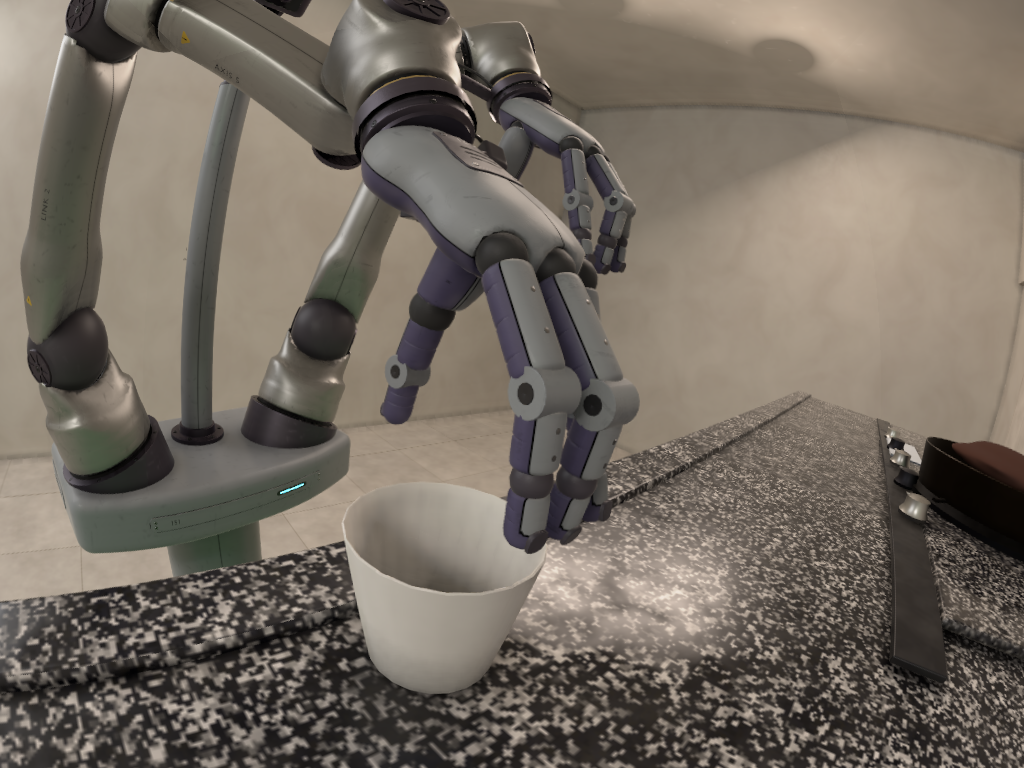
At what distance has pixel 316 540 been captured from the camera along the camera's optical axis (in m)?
1.70

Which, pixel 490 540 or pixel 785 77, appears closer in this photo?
pixel 490 540

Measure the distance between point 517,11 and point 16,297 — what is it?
3015 millimetres

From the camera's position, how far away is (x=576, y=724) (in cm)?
20.8

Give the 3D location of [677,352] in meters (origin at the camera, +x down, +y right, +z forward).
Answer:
(-0.222, 1.167, 3.171)

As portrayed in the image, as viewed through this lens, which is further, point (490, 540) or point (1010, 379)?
point (1010, 379)

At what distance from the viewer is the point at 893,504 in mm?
572

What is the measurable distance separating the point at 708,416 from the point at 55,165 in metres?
3.32

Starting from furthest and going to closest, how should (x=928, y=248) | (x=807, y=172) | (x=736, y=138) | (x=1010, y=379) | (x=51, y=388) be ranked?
(x=736, y=138) → (x=807, y=172) → (x=928, y=248) → (x=1010, y=379) → (x=51, y=388)

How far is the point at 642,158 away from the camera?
323.5 centimetres

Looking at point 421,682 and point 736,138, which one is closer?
point 421,682

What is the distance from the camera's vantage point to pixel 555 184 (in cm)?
362.1

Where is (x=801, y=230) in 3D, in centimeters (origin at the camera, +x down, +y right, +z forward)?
(-97.8, 184.5, 249.3)

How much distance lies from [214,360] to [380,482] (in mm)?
1117

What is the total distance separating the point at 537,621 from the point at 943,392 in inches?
117.63

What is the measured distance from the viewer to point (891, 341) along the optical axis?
215.1cm

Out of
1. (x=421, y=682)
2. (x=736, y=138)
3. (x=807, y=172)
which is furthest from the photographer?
(x=736, y=138)

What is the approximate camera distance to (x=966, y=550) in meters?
0.41

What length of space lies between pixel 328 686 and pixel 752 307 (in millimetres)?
3138

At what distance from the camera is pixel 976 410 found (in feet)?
5.80

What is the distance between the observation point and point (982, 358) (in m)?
1.73

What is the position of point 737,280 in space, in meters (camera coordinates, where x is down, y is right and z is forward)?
(-0.689, 1.501, 2.831)

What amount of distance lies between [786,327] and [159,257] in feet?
11.73
